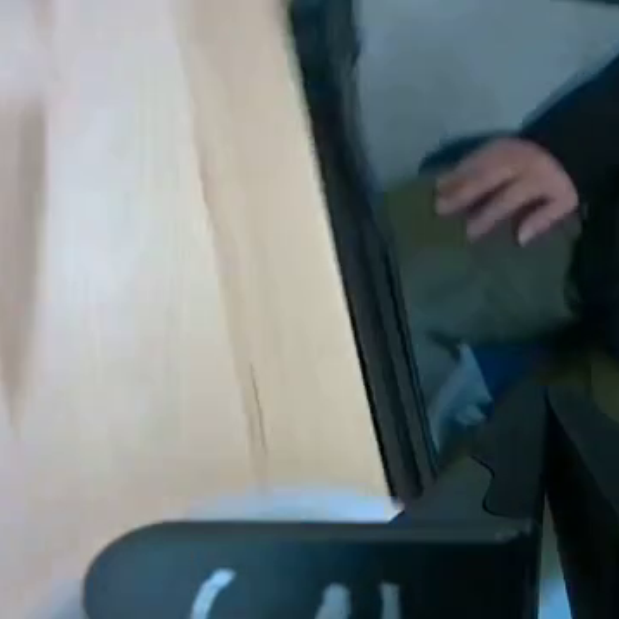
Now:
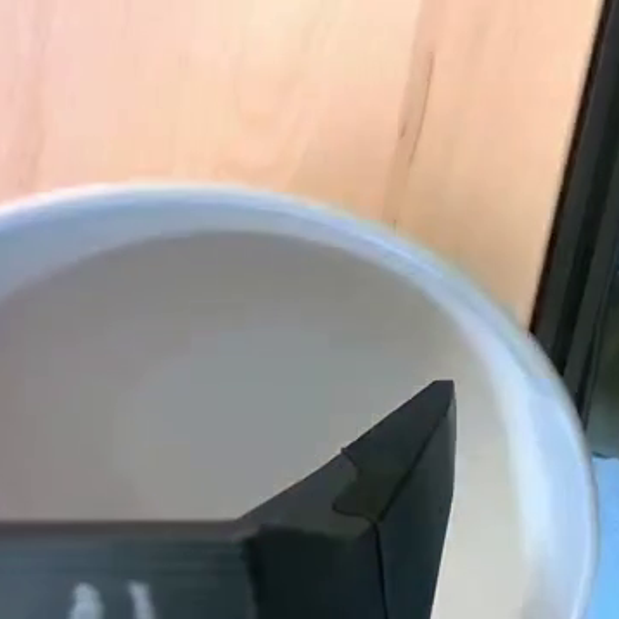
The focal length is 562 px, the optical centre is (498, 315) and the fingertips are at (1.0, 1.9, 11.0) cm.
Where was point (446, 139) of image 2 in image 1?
[284, 422]
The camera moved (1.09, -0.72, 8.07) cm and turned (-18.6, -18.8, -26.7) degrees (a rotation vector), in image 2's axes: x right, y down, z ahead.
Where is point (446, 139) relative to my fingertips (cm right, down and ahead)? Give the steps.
Match in image 1: (284, 422)
Lens distortion: small
Without the rotation = (284, 422) rotated by (18.6, 18.8, 26.7) degrees = (490, 181)
Disparity in x = 490 - 446 = 44 px
Pixels from centre = 490 - 498 = -8 px
Depth = (focal length * move right - pixels from centre * move ahead) / disparity = (562 * 1.09 - (-8) * 8.07) / 44 = (612.58 - (-64.56)) / 44 = 677.14 / 44 = 15.4 cm
Right of the camera = (x - centre x) * depth / focal length = (446 - 498) * 15.4 / 562 = -1.4 cm
Down from the camera = (y - centre y) * depth / focal length = (139 - 315) * 15.4 / 562 = -4.8 cm
Offset = (right, down, depth) - fingertips = (-1.4, -4.8, 15.4) - (1.0, 1.9, 11.0) = (-2.4, -6.7, 4.4) cm
Between the fingers? no
